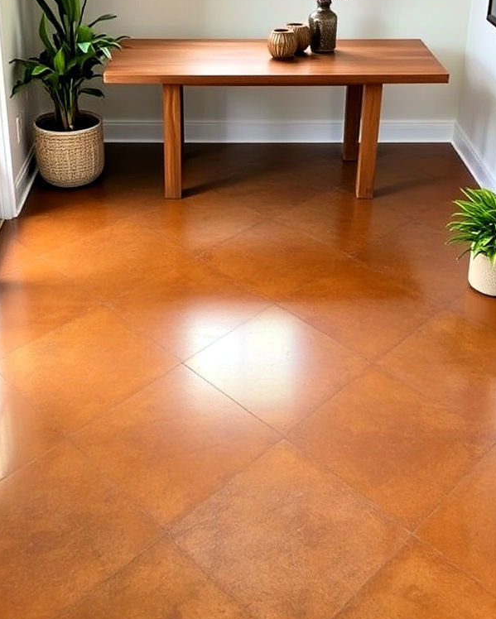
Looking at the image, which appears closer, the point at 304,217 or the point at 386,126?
the point at 304,217

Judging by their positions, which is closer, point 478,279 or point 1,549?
point 1,549

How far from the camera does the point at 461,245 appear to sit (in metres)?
3.89

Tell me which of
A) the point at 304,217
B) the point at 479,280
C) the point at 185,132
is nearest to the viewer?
the point at 479,280

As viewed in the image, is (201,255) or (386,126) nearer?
(201,255)

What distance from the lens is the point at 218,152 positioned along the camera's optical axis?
4940 mm

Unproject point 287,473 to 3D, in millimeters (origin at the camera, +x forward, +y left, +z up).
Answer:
(2479, -114, -473)

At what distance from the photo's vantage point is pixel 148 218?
409 centimetres

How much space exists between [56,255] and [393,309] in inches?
57.8

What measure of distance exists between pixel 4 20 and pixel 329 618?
2.96 metres

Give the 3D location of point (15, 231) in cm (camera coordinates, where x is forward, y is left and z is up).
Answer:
(394, 107, 36)

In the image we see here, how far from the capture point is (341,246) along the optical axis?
3.85 metres

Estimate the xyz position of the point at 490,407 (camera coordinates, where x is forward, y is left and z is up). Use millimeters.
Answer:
(2787, -783, -316)

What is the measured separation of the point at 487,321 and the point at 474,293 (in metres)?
0.23

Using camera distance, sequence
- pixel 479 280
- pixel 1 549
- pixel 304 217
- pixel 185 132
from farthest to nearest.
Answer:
pixel 185 132 → pixel 304 217 → pixel 479 280 → pixel 1 549

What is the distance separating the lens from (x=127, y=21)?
4.76 metres

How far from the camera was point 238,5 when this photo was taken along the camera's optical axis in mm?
4745

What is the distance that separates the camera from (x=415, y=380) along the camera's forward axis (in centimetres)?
291

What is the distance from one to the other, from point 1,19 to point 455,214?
217 centimetres

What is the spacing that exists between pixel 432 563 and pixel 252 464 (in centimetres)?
59

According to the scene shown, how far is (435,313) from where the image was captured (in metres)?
3.33

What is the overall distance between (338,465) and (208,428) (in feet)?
1.38

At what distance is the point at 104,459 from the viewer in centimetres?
251
